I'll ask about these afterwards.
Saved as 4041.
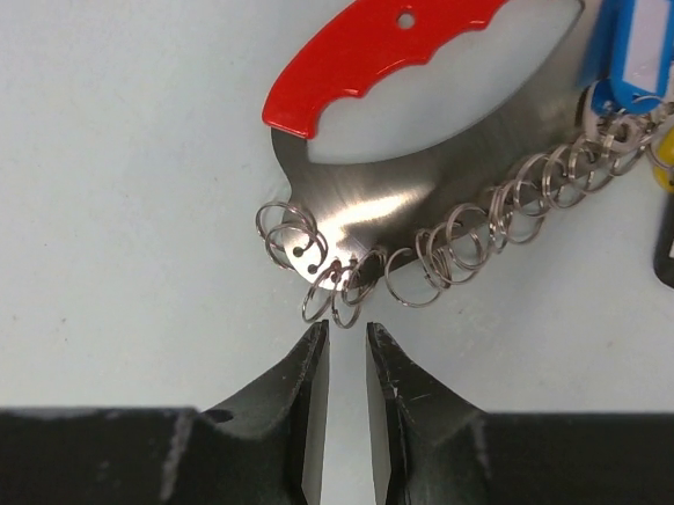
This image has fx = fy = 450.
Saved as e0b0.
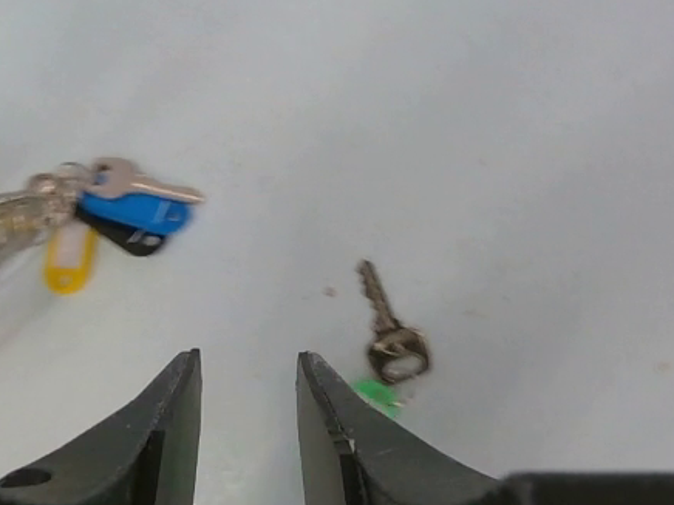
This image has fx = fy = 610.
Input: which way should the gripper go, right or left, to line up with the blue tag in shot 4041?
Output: right
